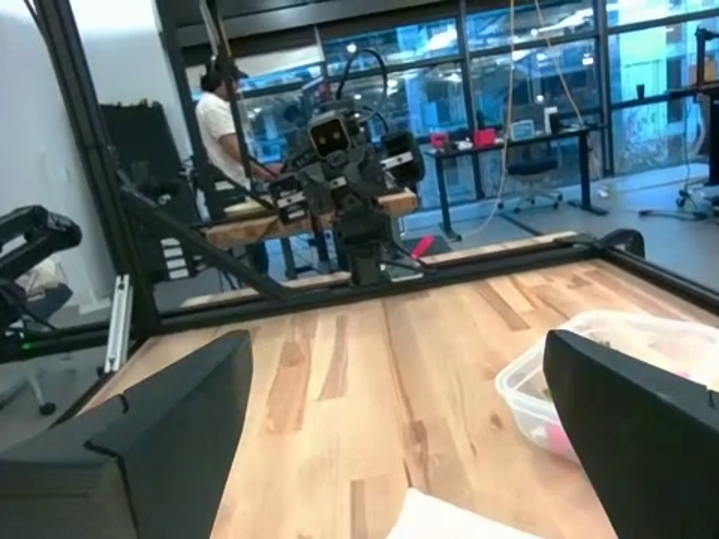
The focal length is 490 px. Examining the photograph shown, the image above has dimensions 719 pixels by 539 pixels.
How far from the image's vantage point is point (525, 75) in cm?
436.7

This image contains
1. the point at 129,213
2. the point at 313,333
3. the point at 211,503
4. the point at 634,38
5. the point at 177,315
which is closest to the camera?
the point at 211,503

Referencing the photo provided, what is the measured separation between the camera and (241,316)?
770 millimetres

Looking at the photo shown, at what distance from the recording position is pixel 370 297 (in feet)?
2.52

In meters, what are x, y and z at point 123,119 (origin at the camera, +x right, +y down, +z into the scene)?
(-1.725, -1.101, 3.556)

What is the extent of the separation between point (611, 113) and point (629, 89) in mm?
254

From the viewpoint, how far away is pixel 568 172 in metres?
4.47

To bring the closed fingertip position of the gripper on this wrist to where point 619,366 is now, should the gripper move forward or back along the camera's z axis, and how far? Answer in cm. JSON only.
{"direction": "back", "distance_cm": 2.4}

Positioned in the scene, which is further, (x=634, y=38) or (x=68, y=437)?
(x=634, y=38)

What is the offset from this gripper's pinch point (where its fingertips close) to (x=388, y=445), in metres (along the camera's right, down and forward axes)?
(0.013, 0.130, 0.301)

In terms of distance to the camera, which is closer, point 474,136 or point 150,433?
point 150,433

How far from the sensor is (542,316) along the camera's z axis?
0.60m

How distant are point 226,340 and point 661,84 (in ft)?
17.48

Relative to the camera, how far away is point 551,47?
4328 millimetres

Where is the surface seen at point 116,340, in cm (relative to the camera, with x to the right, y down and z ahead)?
(-34.6, 10.1, 69.5)

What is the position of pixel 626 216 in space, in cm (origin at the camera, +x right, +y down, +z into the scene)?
(217.6, -43.3, 391.1)

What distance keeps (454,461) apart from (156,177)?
6.648 ft

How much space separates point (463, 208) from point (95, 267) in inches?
124.79

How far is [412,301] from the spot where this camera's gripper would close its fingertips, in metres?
0.63

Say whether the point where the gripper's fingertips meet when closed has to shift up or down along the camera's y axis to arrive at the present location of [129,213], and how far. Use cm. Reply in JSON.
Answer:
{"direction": "up", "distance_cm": 10.2}

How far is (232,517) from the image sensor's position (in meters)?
0.36

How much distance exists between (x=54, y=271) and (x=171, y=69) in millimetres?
1942

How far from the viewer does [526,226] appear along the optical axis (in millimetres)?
3988

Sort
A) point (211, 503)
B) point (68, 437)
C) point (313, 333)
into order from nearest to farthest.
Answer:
1. point (68, 437)
2. point (211, 503)
3. point (313, 333)

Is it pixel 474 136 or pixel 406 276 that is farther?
pixel 474 136

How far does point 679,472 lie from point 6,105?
4248 mm

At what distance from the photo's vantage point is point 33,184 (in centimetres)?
347.7
